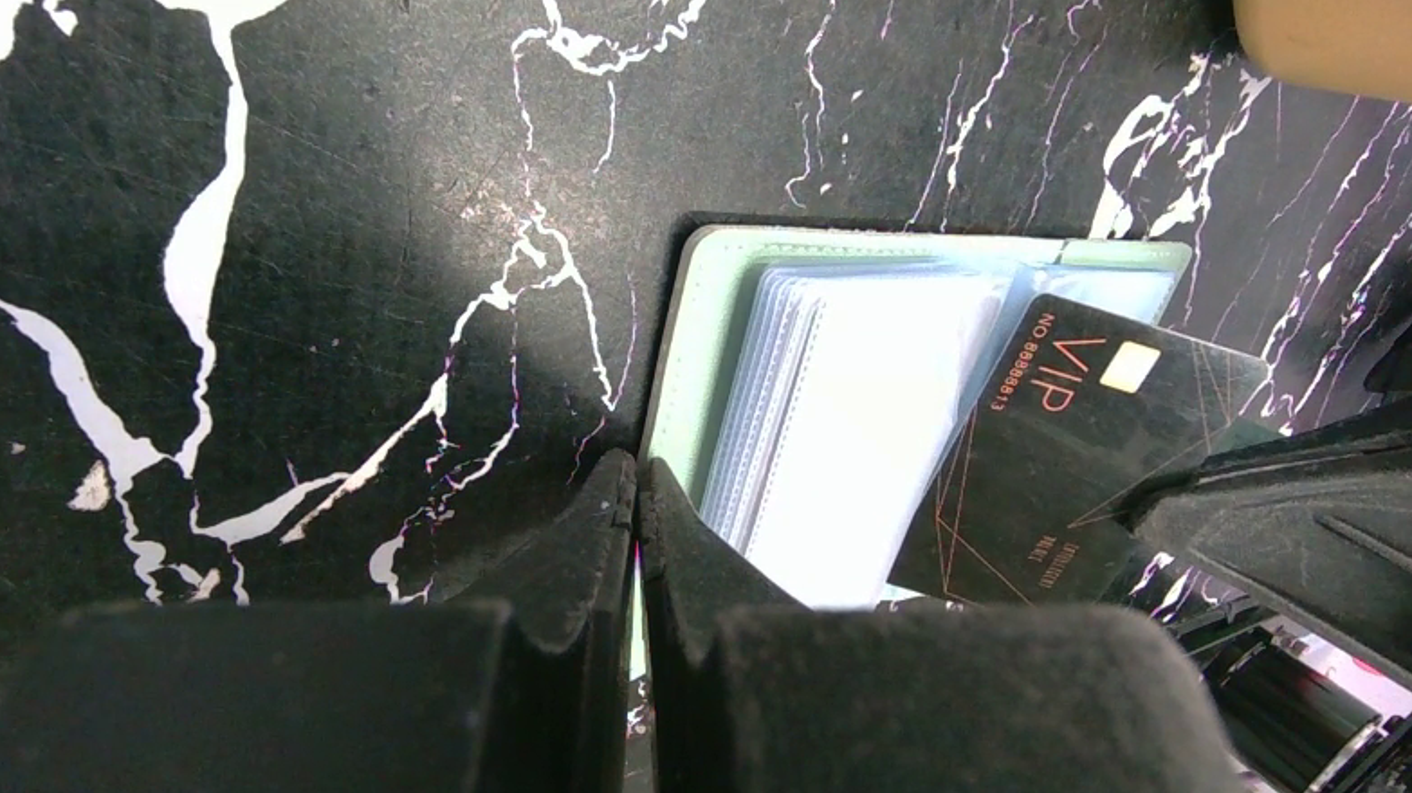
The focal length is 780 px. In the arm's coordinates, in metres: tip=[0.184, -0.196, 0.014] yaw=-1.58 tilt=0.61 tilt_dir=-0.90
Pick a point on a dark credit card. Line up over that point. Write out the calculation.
Dark credit card: pixel (1113, 399)
Going straight down, the gripper lands at: (629, 462)
Offset right in the image: about 0.102 m
Offset up in the image: about 0.002 m
Image right, in the arm's axes = (cos(yaw), sin(yaw)) = (cos(-1.58), sin(-1.58)) = (-0.009, -1.000)
Image up, in the arm's axes = (-sin(yaw), cos(yaw)) = (1.000, -0.009)
Move = offset right * image right + offset up * image up = 0.102 * (-0.009, -1.000) + 0.002 * (1.000, -0.009) = (0.001, -0.102) m
Target = tip + move = (0.184, -0.196) + (0.001, -0.102) = (0.185, -0.298) m
Distance to move = sqrt(0.001^2 + (-0.102)^2) = 0.102 m
Already lined up (within 0.02 m)? 0.102 >= 0.02, so no
